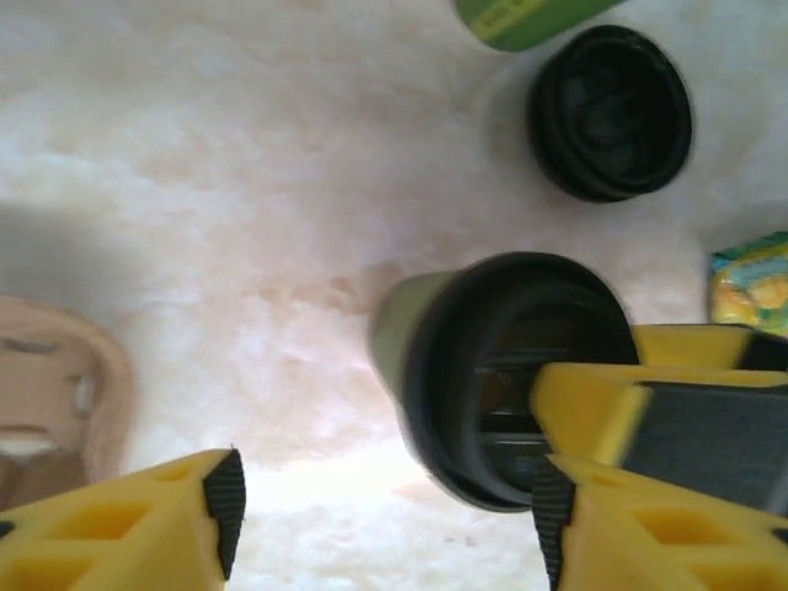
If a sensor reports each object's distance from the lens in meters, which reading would be higher, the loose black lid or the cup? -> the loose black lid
From which side should air be blown at the loose black lid to move it toward the photo's middle, right or left? -> right
If a lamp at the camera lit two equally pale objects, which would get more light, the loose black lid or the cup? -> the cup
